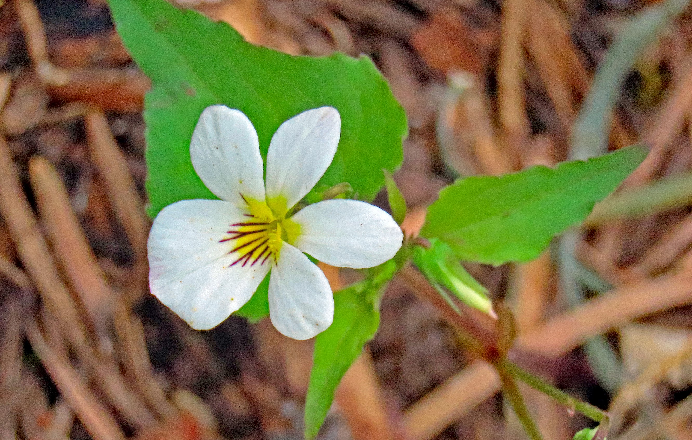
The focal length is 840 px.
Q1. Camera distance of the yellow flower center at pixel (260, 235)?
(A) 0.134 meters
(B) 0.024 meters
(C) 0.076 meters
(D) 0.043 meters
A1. C

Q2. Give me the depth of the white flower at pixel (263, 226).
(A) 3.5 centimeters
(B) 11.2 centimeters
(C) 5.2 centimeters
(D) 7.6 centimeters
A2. D

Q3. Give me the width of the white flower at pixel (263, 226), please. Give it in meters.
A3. 0.021 meters

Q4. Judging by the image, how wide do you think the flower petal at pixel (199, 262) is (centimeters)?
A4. 1.1 centimeters

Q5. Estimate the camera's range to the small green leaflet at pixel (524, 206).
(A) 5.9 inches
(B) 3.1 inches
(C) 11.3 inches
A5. B

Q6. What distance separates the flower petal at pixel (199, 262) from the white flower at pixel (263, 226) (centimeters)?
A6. 0.8 centimeters

